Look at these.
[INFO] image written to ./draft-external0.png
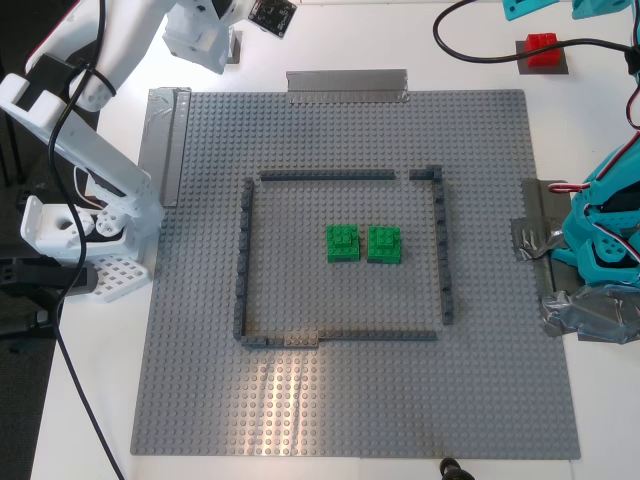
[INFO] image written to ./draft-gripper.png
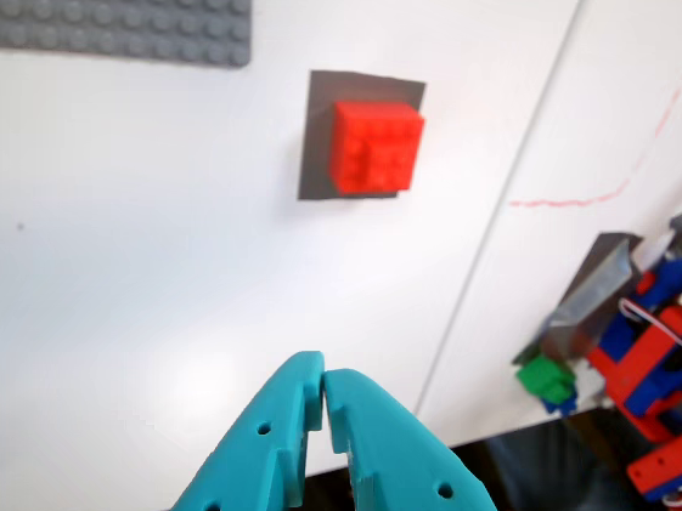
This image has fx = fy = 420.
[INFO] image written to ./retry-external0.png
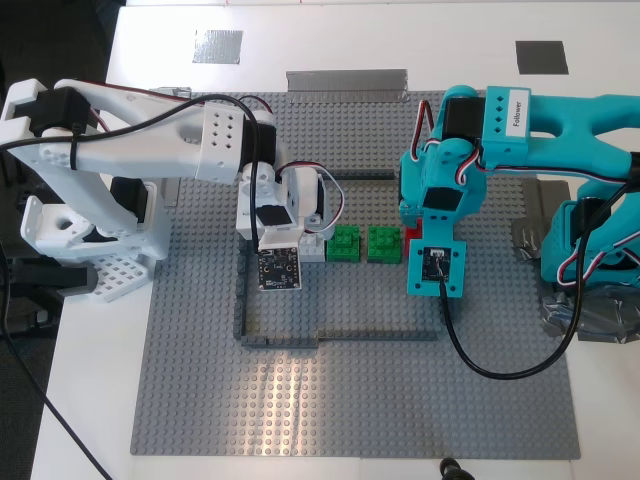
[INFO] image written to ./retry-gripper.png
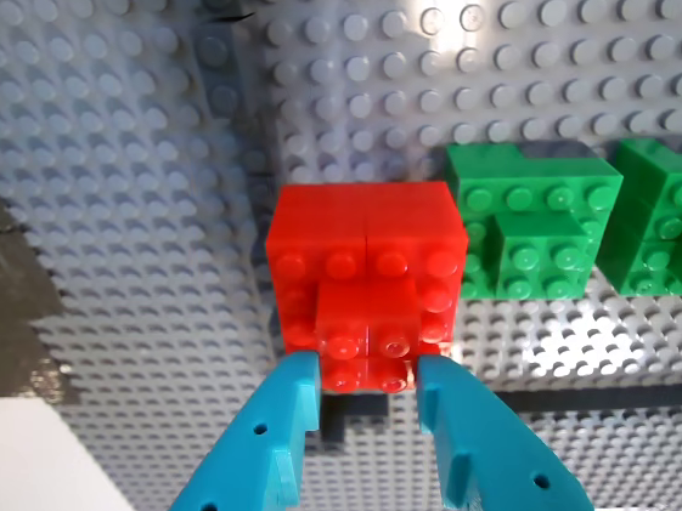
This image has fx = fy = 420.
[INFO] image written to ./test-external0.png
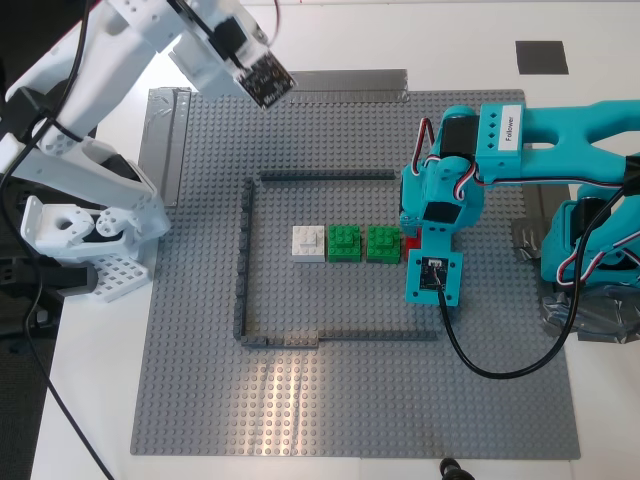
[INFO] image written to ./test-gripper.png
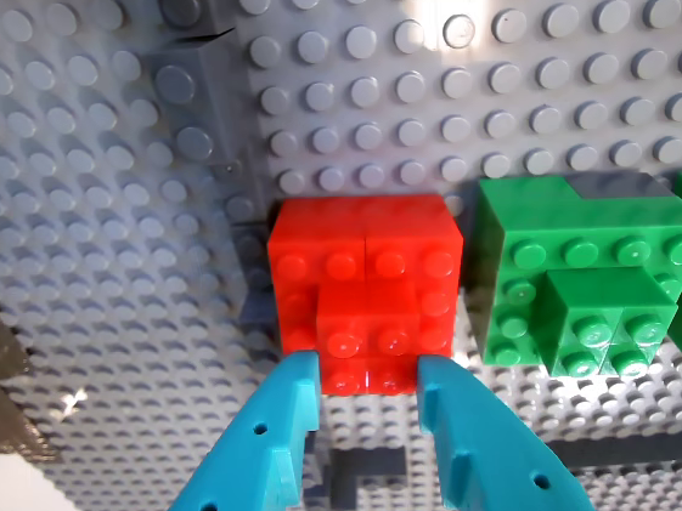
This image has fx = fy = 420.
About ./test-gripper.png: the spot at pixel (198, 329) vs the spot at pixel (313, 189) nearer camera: the spot at pixel (313, 189)
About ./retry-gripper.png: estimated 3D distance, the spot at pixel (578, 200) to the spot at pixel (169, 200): 0.09 m
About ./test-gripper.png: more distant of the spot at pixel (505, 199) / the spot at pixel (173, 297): the spot at pixel (173, 297)
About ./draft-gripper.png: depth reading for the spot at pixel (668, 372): 0.28 m
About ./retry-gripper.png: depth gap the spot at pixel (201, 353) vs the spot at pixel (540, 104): 0.05 m
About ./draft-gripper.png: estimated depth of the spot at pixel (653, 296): 0.29 m
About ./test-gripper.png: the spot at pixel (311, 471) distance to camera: 0.11 m
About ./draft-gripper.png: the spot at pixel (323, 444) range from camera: 0.33 m
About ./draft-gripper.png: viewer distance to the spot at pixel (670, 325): 0.27 m
